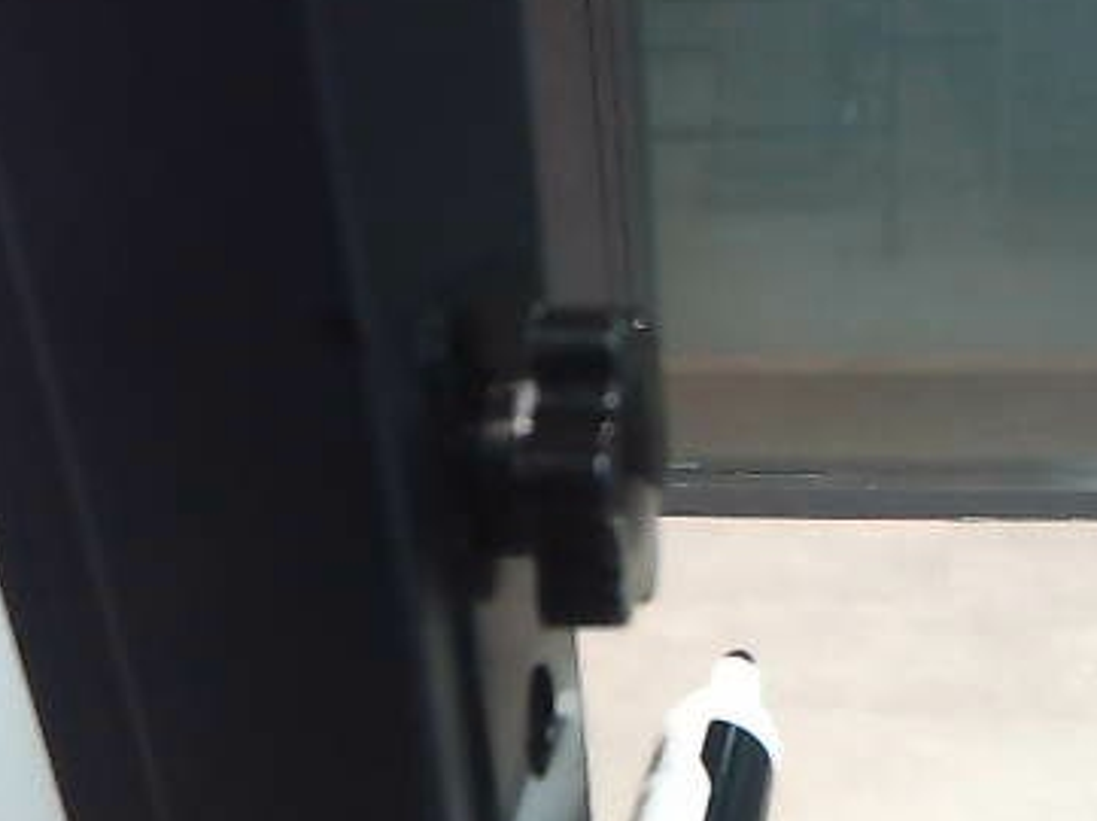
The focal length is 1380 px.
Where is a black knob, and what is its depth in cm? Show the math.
Location: (572, 430)
Endpoints: (574, 308), (574, 624)
Apparent size = 624 - 308 = 316 px
Real size ≈ 2.2 cm
Depth = focal length × real size / apparent size = 1380 × 2.2 / 316 = 9.6 cm
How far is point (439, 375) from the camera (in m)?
0.086
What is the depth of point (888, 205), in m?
2.024
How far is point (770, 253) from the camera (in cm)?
207.1
